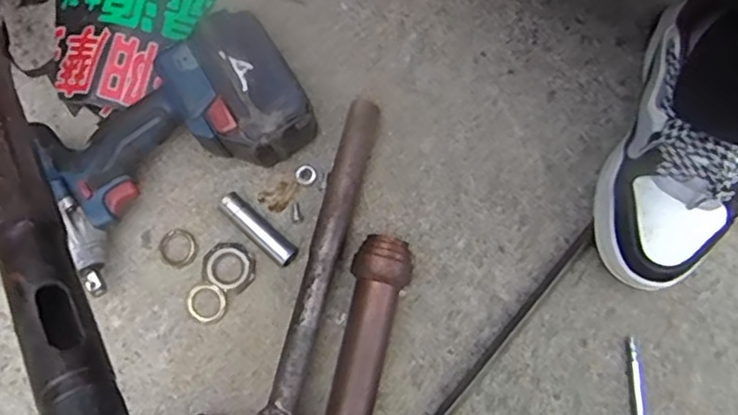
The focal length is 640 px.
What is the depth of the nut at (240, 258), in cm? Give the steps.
Endpoints: (202, 268), (255, 268)
True size ~ 4.6 cm
Apparent size = 255 - 202 = 53 px
Distance from the camera = focal length * true size / apparent size = 640 * 4.6 / 53 = 55.5 cm
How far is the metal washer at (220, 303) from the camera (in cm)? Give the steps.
Endpoints: (186, 303), (227, 303)
True size ~ 3.5 cm
Apparent size = 227 - 186 = 41 px
Distance from the camera = focal length * true size / apparent size = 640 * 3.5 / 41 = 54.6 cm
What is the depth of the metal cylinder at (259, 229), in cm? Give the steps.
Endpoints: (222, 197), (292, 260)
True size ~ 8.2 cm
Apparent size = sqrt((292 - 222)**2 + (260 - 197)**2) = 94 px
Distance from the camera = focal length * true size / apparent size = 640 * 8.2 / 94 = 55.8 cm
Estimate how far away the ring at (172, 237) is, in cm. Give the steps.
Endpoints: (157, 247), (198, 247)
True size ~ 3.5 cm
Apparent size = 198 - 157 = 41 px
Distance from the camera = focal length * true size / apparent size = 640 * 3.5 / 41 = 54.6 cm
